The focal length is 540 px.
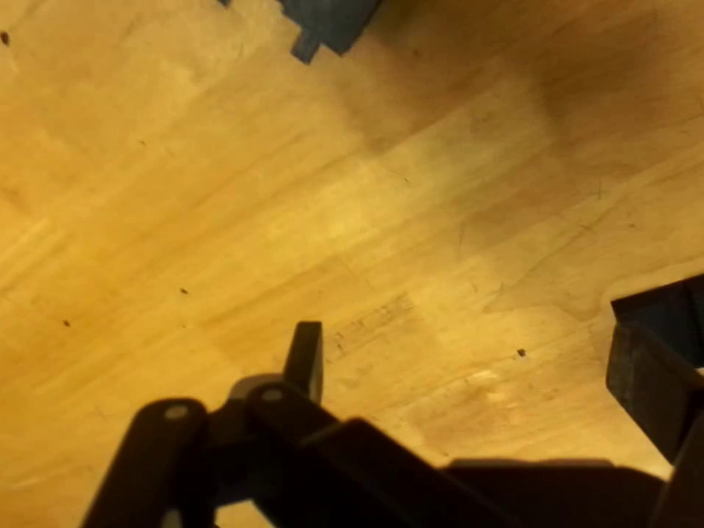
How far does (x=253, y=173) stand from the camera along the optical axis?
0.296 metres

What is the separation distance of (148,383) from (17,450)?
154 millimetres

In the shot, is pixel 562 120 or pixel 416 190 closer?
pixel 562 120

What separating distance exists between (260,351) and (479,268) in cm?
15.3

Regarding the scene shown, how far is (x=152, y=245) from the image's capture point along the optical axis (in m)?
0.327

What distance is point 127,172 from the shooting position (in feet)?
1.004

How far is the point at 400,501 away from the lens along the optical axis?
7.7 cm

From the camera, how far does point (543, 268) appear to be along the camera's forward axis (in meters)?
0.297

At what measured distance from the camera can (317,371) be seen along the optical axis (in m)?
0.141

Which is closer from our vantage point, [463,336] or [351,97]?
[351,97]

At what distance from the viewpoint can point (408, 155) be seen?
27.8cm

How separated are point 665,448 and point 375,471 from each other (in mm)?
90

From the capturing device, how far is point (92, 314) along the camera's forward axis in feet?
1.180

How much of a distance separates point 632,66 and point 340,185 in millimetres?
151

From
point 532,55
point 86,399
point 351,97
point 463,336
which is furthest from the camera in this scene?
point 86,399

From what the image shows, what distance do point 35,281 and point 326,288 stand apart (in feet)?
0.626

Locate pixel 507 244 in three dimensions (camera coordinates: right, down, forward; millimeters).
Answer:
(86, -11, 294)

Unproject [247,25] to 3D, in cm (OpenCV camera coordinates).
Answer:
(-5.0, -11.4, 25.9)

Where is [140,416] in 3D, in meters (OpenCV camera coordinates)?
(-0.041, 0.030, 0.106)

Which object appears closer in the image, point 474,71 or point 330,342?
point 474,71

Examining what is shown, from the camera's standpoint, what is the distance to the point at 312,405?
0.362 feet

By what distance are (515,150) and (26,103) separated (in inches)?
10.23

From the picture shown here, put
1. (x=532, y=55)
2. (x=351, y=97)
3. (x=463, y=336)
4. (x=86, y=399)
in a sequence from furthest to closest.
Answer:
(x=86, y=399) → (x=463, y=336) → (x=351, y=97) → (x=532, y=55)
